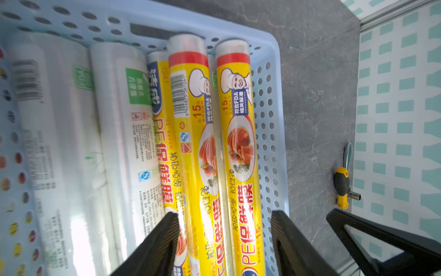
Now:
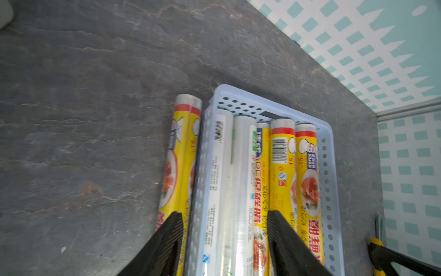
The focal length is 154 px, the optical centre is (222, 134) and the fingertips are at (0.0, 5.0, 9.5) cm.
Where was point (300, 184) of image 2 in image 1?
[226, 139]
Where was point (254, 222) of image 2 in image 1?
[164, 203]
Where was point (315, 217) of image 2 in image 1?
[246, 182]
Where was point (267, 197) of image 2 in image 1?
[178, 167]
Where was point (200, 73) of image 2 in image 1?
out of view
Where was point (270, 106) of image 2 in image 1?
[137, 11]
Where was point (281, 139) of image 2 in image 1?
[178, 75]
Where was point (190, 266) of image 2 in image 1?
out of view
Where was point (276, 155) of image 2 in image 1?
[176, 104]
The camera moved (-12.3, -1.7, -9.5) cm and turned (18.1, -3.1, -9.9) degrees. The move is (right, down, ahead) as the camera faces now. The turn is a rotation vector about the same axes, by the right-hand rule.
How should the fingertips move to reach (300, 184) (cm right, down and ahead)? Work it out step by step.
Match in image 1: (226, 139)
Lens distortion: small
Corrected for the turn = (226, 139) rotated by (-18.1, 3.1, 9.9) degrees = (230, 191)
Disparity in x = 230 − 300 = -70 px
Pixels from centre = 230 − 222 = 8 px
Depth = (focal length × move right − pixels from centre × move ahead) / disparity = (154 × (-12.3) − 8 × (-9.5)) / (-70) = (-1894.2 − (-76)) / (-70) = -1818.2 / (-70) = 26.0 cm
Right of the camera ≈ 13.2 cm
Down from the camera ≈ 7.8 cm
Offset = (right, down, depth) − fingertips = (13.2, 7.8, 26.0) − (0.0, 5.0, 9.5) = (13.2, 2.8, 16.5) cm
Would closing now pinch that exact spot? no
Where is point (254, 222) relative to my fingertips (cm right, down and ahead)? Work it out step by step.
Match in image 1: (164, 203)
Lens distortion: small
Corrected for the turn = (164, 203) rotated by (-18.1, 3.1, 9.9) degrees = (145, 257)
Disparity in x = 145 − 254 = -109 px
Pixels from centre = 145 − 222 = -77 px
Depth = (focal length × move right − pixels from centre × move ahead) / disparity = (154 × (-12.3) − (-77) × (-9.5)) / (-109) = (-1894.2 − 731.5) / (-109) = -2625.7 / (-109) = 24.1 cm
Right of the camera ≈ 5.0 cm
Down from the camera ≈ 13.0 cm
Offset = (right, down, depth) − fingertips = (5.0, 13.0, 24.1) − (0.0, 5.0, 9.5) = (5.0, 8.0, 14.6) cm
Would closing now pinch that exact spot? no
